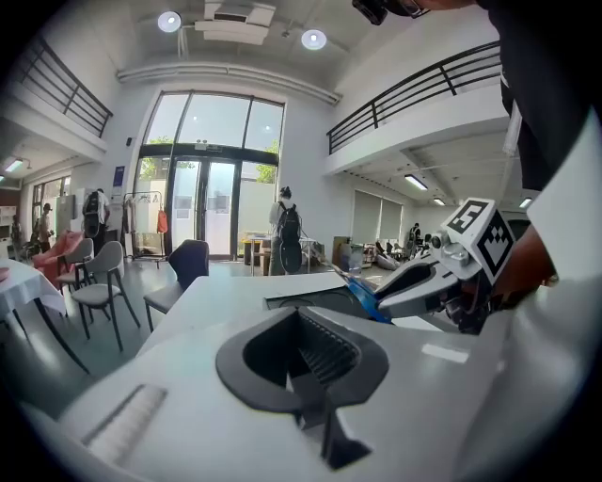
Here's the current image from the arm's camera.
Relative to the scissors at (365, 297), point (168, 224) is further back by 2.4 m.
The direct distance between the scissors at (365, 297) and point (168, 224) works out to 3.9 m.
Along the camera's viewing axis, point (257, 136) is 3.2 m out.
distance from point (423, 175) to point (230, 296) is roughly 4.7 m
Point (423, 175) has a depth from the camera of 2.8 m.
